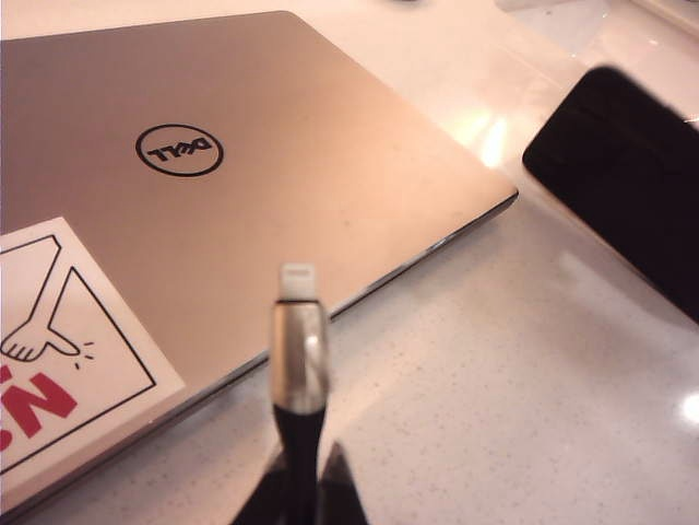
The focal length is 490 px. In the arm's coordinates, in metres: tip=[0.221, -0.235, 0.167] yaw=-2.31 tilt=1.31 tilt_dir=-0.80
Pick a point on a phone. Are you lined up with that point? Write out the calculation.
Phone: pixel (623, 181)
Going straight down, the gripper lands: below the image
Gap right in the image: about 0.180 m
Gap up in the image: about 0.213 m
Image right, in the arm's axes = (cos(yaw), sin(yaw)) = (cos(-2.31), sin(-2.31)) = (-0.674, -0.739)
Image up, in the arm's axes = (-sin(yaw), cos(yaw)) = (0.739, -0.674)
Move = gap right * image right + gap up * image up = 0.180 * (-0.674, -0.739) + 0.213 * (0.739, -0.674) = (0.036, -0.277) m
New position = tip + move = (0.221, -0.235) + (0.036, -0.277) = (0.257, -0.512) m
Length of the move = sqrt(0.036^2 + (-0.277)^2) = 0.279 m
Lined up (within 0.02 m)? 0.279 >= 0.02, so no
